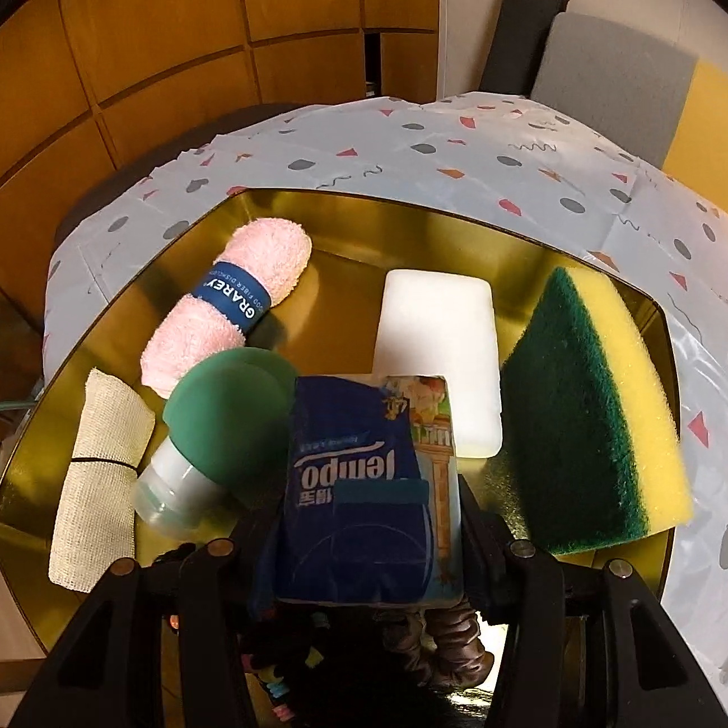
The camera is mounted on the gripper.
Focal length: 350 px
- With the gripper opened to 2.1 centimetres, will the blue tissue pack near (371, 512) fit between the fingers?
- nope
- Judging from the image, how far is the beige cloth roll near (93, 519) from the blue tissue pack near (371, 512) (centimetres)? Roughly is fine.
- Roughly 13 centimetres.
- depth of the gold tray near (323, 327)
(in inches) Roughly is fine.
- Maybe 7 inches.
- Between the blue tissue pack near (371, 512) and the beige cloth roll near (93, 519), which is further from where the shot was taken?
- The beige cloth roll lies farther out.
